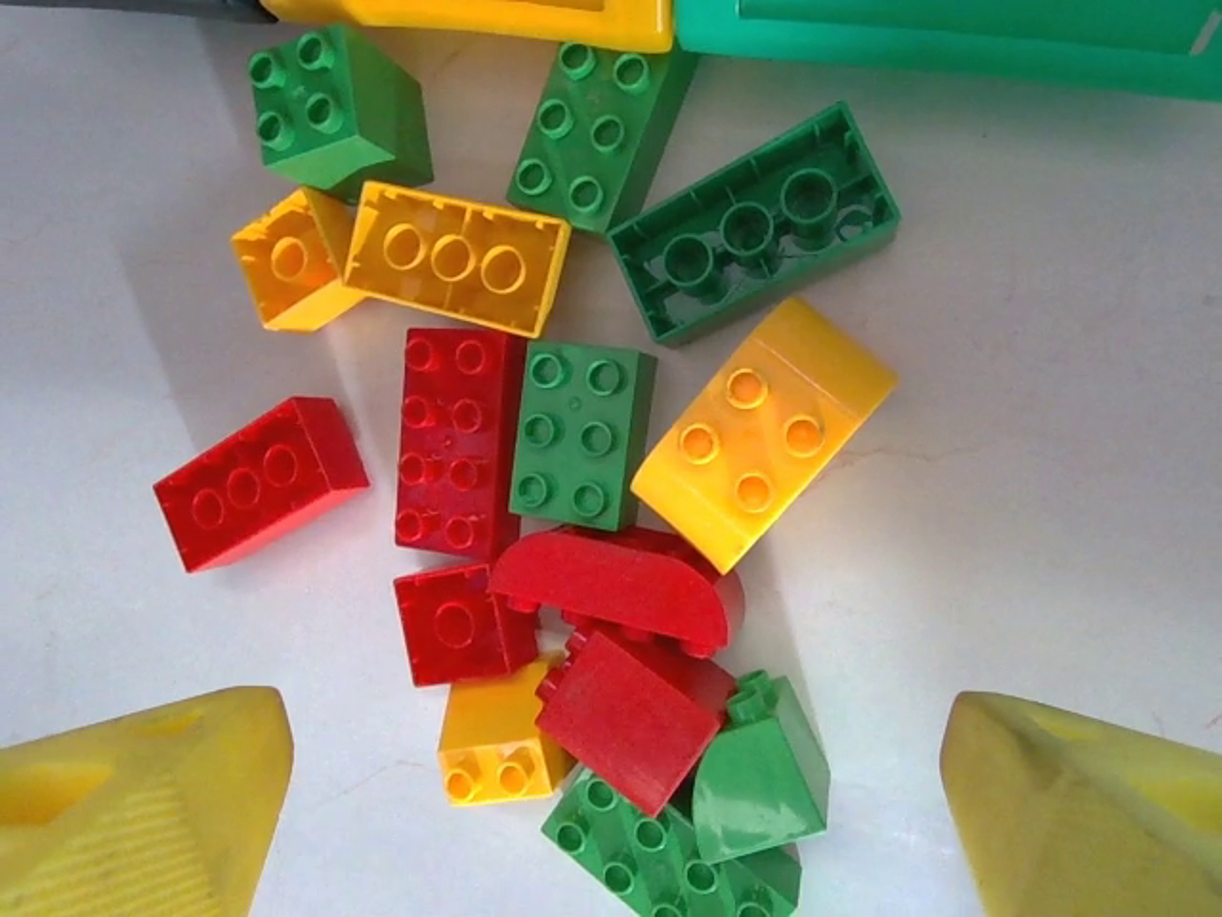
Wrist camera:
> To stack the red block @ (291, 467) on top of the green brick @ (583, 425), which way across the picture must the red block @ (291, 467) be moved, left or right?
right
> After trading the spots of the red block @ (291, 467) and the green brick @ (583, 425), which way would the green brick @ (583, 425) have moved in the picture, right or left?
left
